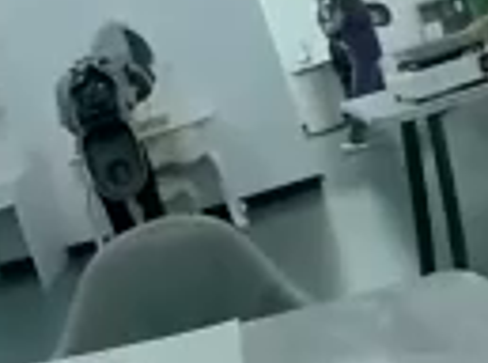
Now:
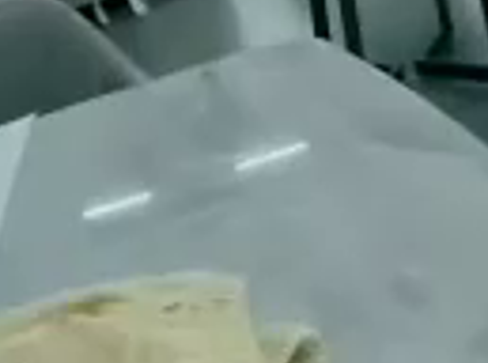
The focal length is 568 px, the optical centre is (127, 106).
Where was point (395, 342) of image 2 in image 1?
out of view
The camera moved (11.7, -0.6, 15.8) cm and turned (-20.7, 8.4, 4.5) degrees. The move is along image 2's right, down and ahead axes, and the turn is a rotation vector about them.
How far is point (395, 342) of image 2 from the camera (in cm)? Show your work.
In image 1: out of view, so can't triangulate
Estimated depth ≈ 17.6 cm
